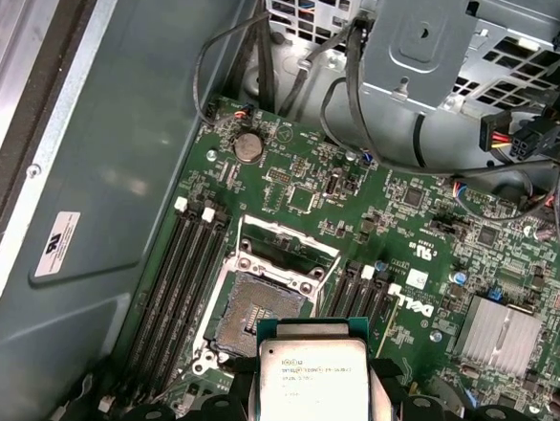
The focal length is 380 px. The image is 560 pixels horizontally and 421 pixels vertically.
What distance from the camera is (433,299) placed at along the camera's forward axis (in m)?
0.264

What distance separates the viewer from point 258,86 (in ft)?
0.948

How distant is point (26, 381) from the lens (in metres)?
0.190

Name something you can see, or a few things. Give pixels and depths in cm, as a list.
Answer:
- open socket (253, 307): 26.8 cm
- chip (312, 383): 14.0 cm

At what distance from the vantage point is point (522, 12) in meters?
0.188

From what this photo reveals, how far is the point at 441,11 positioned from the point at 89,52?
0.543 feet

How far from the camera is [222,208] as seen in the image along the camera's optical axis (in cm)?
27.3

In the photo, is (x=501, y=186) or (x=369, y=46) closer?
(x=369, y=46)

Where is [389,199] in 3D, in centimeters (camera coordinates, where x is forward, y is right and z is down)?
(26.9, 7.8, -0.8)

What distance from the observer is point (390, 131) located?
0.281 m

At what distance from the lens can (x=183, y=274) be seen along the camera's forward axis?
0.897 feet

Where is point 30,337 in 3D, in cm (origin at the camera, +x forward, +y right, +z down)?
(17.7, -11.7, 5.9)

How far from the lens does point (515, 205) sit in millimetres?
263

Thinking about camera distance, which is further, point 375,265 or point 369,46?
point 375,265

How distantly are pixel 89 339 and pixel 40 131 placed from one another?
16.3 cm

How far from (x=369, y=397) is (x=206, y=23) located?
0.220 meters

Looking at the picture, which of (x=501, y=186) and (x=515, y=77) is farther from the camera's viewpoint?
(x=501, y=186)

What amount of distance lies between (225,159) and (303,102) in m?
0.075
